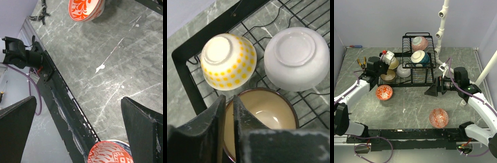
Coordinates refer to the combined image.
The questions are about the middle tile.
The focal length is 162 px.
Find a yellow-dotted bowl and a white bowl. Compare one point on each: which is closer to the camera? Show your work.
Yellow-dotted bowl: at (228, 61), depth ~ 27.9 cm
White bowl: at (297, 57), depth ~ 23.7 cm
Comparison: 23.7 < 27.9
Answer: white bowl
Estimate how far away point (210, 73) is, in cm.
29.3
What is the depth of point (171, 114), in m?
0.379
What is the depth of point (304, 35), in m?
0.242
